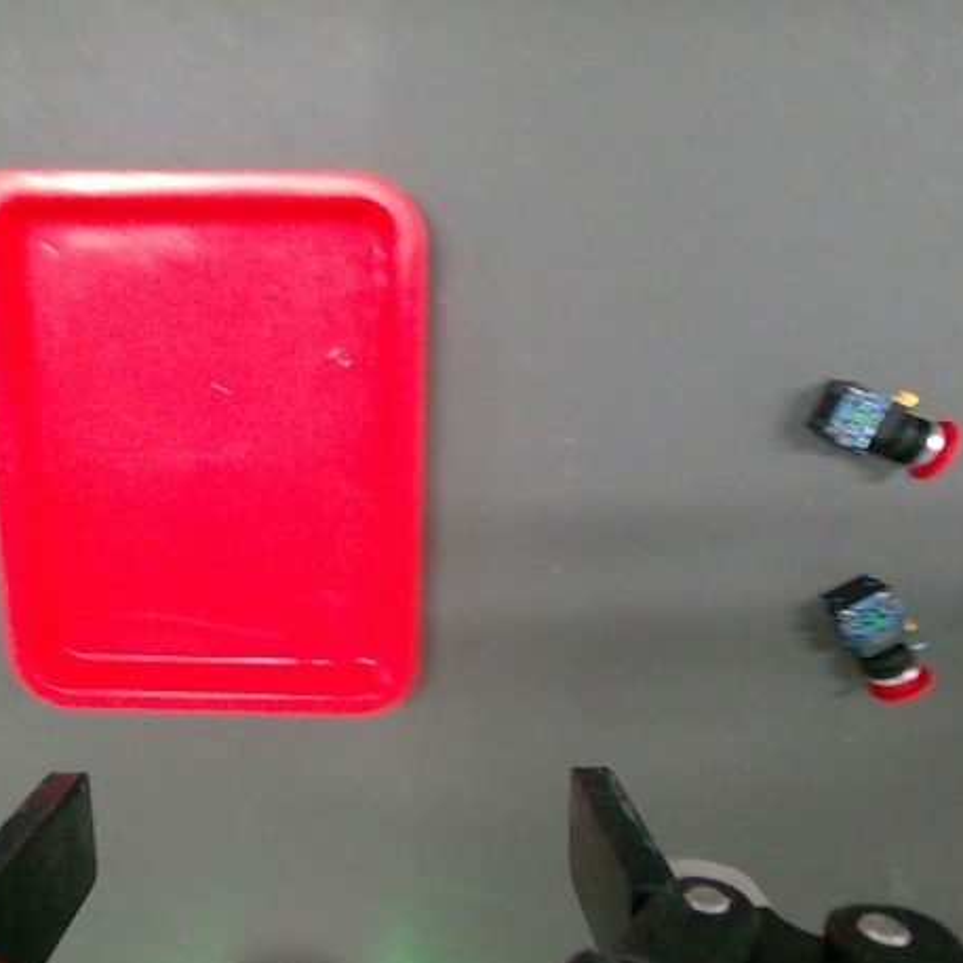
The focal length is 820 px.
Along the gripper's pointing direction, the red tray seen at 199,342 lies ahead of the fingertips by 350 mm.
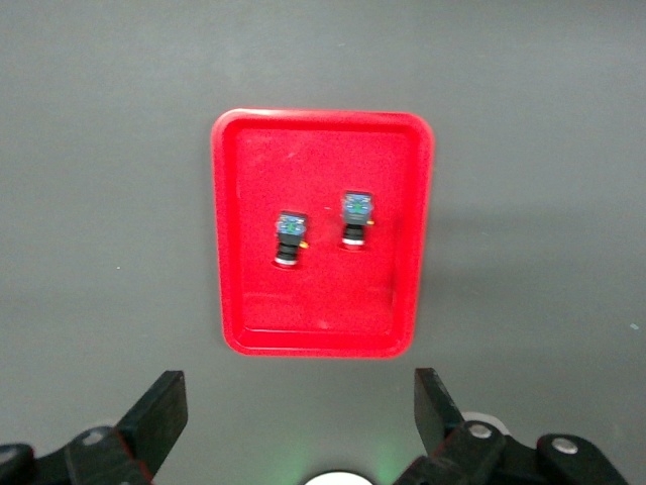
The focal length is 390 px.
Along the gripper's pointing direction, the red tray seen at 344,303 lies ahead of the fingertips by 388 mm.
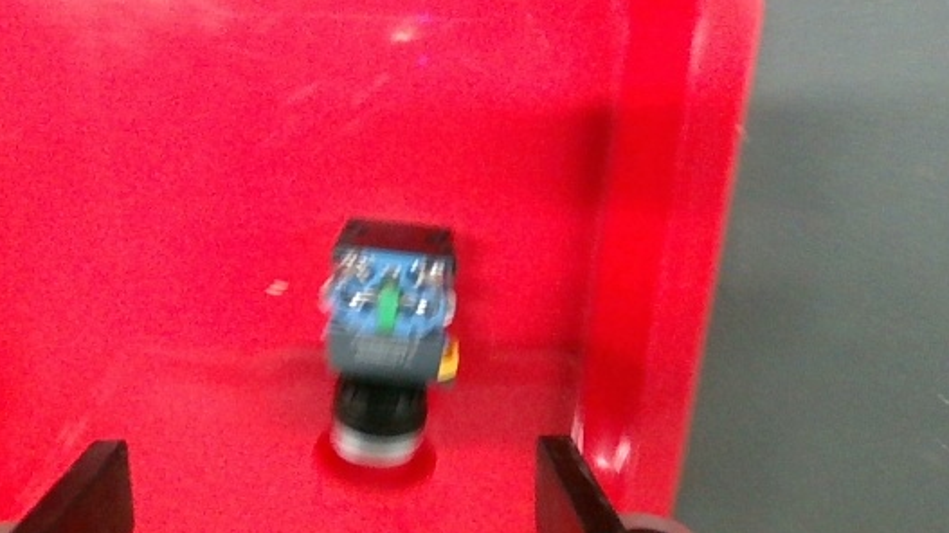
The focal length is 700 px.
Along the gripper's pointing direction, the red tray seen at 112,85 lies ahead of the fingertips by 52 mm.
